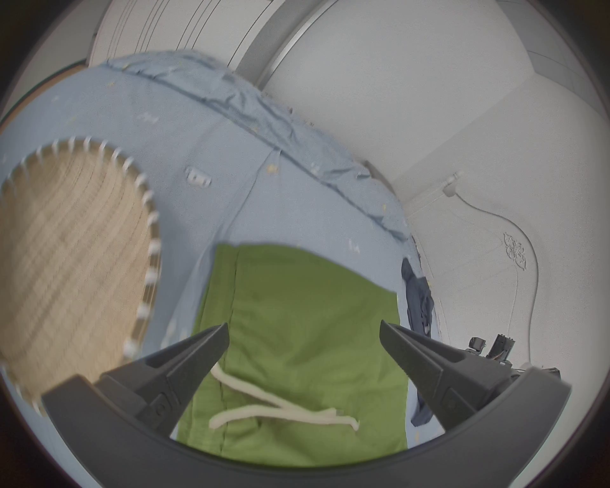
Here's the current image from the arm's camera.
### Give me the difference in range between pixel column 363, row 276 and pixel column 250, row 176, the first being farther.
Pixel column 363, row 276 is farther by 0.077 metres.

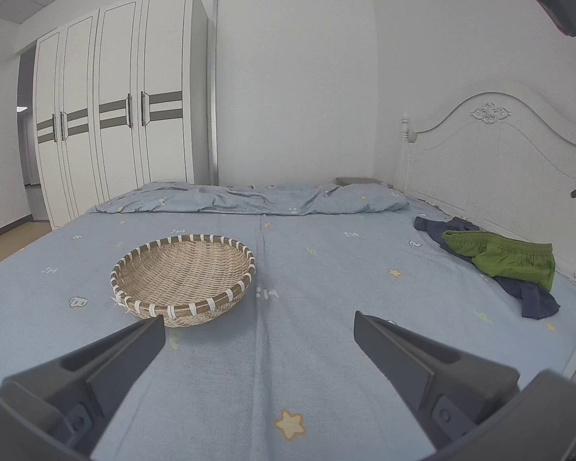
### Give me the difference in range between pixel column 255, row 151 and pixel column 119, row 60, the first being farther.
Pixel column 255, row 151 is farther by 0.914 metres.

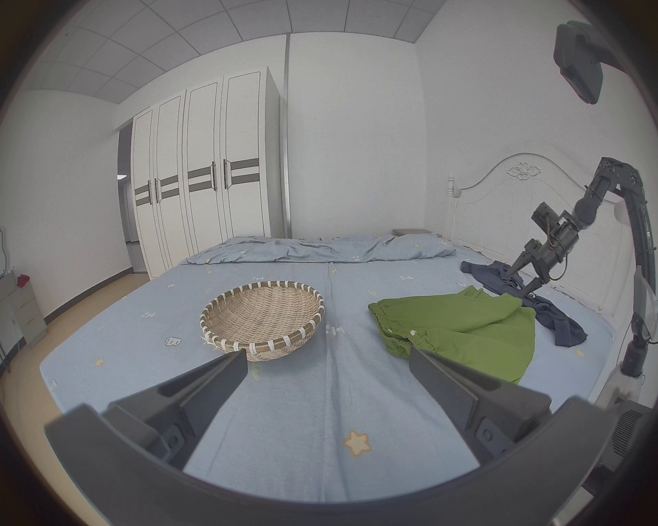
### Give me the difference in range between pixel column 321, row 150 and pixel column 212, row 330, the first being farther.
Pixel column 321, row 150 is farther by 1.318 metres.

